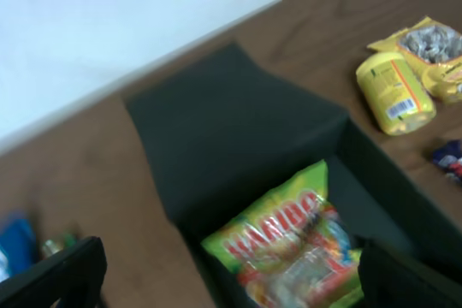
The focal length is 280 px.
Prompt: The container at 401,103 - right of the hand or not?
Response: yes

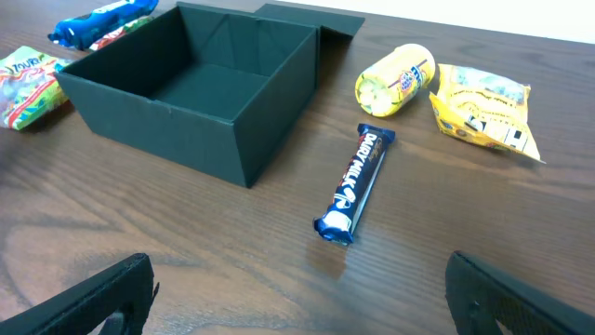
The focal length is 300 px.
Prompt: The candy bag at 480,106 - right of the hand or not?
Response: yes

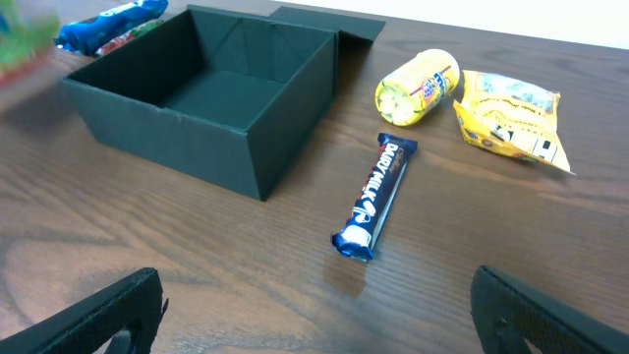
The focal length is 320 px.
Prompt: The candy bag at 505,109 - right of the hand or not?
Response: yes

